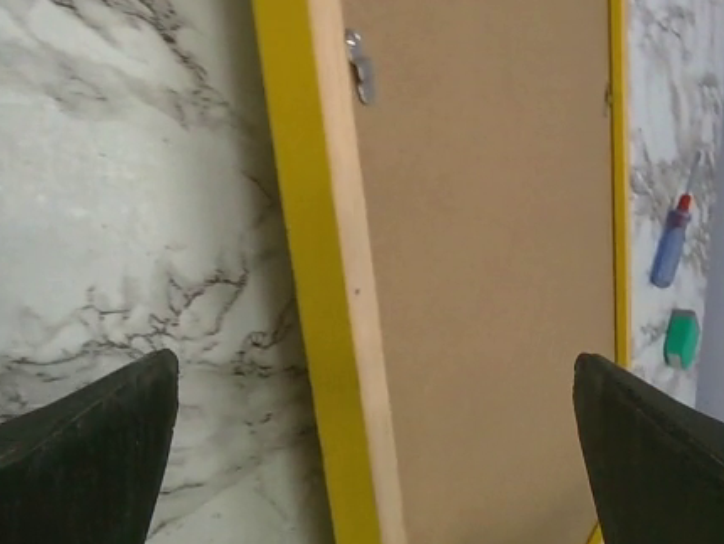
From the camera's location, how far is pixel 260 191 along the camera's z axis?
0.23 metres

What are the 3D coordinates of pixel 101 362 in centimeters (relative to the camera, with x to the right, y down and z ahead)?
(-7.2, 2.5, 18.7)

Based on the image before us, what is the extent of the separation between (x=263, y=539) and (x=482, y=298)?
142mm

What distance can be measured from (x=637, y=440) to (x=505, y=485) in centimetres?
24.6

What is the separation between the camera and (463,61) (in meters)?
0.28

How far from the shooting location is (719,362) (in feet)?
2.53

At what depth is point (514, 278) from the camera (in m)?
0.33

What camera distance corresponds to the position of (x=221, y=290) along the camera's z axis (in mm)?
216

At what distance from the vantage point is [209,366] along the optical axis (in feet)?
0.70

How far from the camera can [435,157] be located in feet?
0.88

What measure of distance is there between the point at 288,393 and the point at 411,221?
0.08 metres

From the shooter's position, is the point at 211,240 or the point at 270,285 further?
the point at 270,285

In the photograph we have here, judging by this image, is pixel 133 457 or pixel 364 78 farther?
pixel 364 78

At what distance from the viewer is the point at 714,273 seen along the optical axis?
0.78 m

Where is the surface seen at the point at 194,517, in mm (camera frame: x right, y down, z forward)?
(-54, 79, 214)

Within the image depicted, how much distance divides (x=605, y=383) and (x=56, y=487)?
9.5 centimetres

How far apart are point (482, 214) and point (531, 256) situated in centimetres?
6.1

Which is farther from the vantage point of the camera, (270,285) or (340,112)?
(270,285)

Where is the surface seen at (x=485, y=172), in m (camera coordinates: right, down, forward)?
(0.057, -0.046, 0.303)

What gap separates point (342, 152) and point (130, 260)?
0.223 ft

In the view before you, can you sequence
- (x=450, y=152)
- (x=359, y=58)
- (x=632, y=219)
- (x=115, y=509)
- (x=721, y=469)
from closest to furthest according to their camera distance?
1. (x=721, y=469)
2. (x=115, y=509)
3. (x=359, y=58)
4. (x=450, y=152)
5. (x=632, y=219)

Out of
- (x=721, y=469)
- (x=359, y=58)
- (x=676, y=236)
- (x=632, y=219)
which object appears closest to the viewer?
(x=721, y=469)

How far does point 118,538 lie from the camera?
12.0 cm
